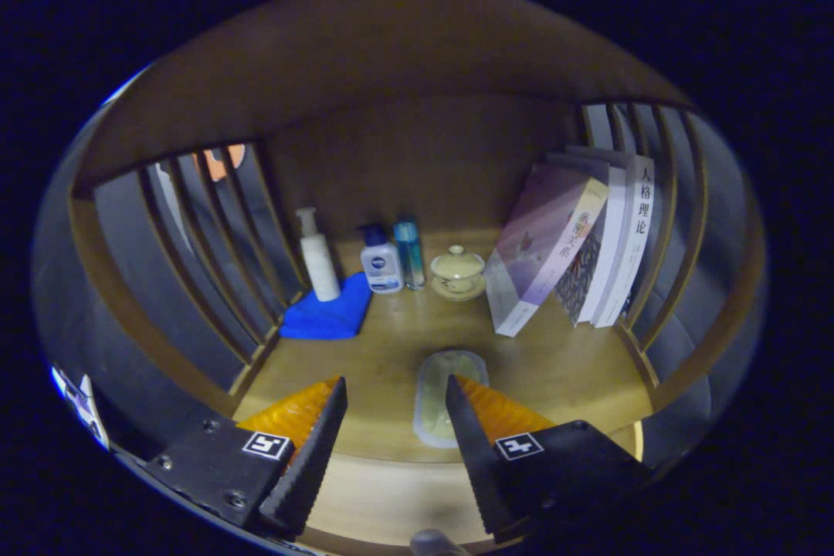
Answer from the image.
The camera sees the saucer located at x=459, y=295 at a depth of 37.0 cm.
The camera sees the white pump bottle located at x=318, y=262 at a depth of 39.1 cm.
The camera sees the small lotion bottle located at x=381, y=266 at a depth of 39.1 cm.
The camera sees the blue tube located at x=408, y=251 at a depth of 38.1 cm.
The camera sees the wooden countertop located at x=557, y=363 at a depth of 24.0 cm.
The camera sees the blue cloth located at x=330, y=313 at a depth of 36.8 cm.
